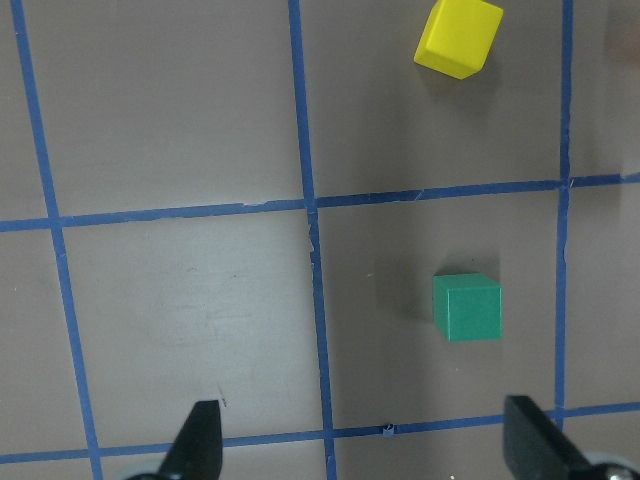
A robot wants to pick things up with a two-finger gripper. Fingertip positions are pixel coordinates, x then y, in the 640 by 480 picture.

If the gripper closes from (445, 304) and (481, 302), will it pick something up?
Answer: No

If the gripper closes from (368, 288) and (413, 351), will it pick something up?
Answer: No

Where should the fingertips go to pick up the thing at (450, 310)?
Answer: [[417, 306], [509, 300]]

